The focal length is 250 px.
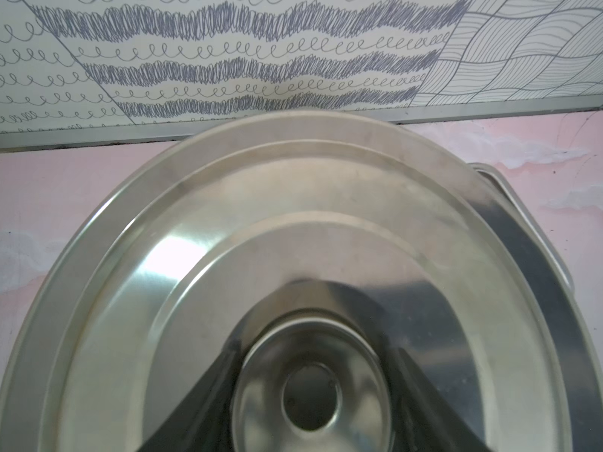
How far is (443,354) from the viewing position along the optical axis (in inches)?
4.52

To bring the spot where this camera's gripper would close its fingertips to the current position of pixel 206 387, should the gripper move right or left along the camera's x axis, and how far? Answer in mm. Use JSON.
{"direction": "left", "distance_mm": 28}

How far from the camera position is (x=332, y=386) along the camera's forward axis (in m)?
0.079

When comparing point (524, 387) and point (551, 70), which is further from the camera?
point (551, 70)

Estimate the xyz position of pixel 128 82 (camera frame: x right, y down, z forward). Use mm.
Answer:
(-204, -159, 304)

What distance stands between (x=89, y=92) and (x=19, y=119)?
122mm

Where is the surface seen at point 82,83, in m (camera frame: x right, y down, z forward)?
(-0.254, -0.155, 0.301)

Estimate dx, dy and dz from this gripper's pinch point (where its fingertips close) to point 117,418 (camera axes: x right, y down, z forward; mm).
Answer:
(-86, 32, 23)

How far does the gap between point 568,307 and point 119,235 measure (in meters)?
0.232

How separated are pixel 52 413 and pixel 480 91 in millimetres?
537

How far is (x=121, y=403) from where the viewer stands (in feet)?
0.399

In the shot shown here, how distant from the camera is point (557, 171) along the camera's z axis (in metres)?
0.352

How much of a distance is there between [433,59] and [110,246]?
0.381 m

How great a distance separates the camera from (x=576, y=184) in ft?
1.139

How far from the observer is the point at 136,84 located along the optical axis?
1.006 ft

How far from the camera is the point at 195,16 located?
0.793 feet

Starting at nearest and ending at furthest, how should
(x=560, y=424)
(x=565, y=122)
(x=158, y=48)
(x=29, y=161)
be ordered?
1. (x=560, y=424)
2. (x=158, y=48)
3. (x=29, y=161)
4. (x=565, y=122)

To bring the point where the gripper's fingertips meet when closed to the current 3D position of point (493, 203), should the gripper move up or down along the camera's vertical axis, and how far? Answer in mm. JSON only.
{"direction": "up", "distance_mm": 60}

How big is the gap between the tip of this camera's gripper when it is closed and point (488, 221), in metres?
0.117

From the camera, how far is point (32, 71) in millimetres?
282

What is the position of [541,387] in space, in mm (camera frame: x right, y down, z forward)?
(114, 72, 118)

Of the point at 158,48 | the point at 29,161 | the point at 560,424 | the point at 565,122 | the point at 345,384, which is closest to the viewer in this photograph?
the point at 345,384

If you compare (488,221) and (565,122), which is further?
(565,122)

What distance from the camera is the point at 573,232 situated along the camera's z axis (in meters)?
0.329

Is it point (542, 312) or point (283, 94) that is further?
point (283, 94)

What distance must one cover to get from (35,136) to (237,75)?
29.2cm

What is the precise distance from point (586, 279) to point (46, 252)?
666 millimetres
